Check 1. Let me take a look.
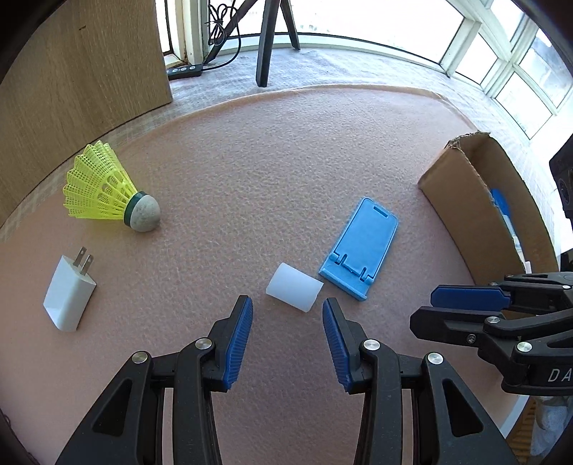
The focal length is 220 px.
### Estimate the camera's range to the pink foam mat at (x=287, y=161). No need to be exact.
about 0.18 meters

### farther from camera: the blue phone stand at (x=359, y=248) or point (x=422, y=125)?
point (x=422, y=125)

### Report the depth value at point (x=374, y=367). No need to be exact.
about 0.07 meters

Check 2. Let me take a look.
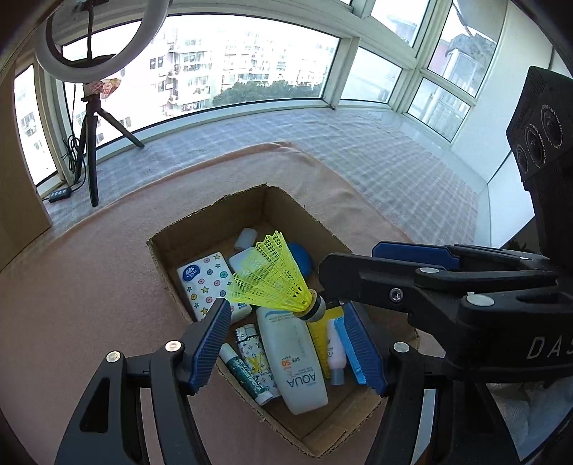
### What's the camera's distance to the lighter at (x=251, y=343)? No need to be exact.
about 0.20 meters

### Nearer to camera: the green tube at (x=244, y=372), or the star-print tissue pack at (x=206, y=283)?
the green tube

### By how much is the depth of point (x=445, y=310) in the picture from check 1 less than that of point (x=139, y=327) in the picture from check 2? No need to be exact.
0.11 meters

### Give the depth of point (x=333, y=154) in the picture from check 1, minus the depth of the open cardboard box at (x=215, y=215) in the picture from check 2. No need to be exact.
-0.06 meters

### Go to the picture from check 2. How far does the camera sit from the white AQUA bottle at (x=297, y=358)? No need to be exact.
about 0.18 meters

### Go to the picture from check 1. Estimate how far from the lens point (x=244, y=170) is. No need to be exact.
about 0.17 meters

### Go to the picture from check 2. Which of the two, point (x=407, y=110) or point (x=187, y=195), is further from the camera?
point (x=407, y=110)

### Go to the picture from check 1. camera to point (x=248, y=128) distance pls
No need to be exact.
about 0.19 meters

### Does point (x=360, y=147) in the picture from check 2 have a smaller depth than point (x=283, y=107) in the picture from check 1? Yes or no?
no

